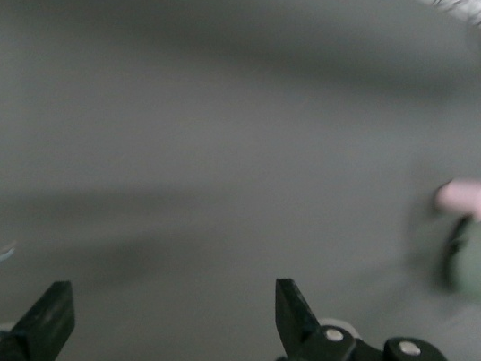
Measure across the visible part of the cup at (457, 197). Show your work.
True size ≈ 9.2 cm
Edge pixels: (457, 179), (457, 214)
Apparent size = 214 - 179 = 35 px
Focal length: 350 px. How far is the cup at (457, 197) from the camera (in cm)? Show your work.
Distance from the camera = focal length · true size / apparent size = 350 · 9.2 / 35 = 92.0 cm
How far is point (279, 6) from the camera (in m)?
0.501
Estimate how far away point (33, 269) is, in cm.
36.5
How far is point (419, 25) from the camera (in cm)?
69.6
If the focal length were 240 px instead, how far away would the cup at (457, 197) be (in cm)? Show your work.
Distance from the camera = focal length · true size / apparent size = 240 · 9.2 / 35 = 63.1 cm
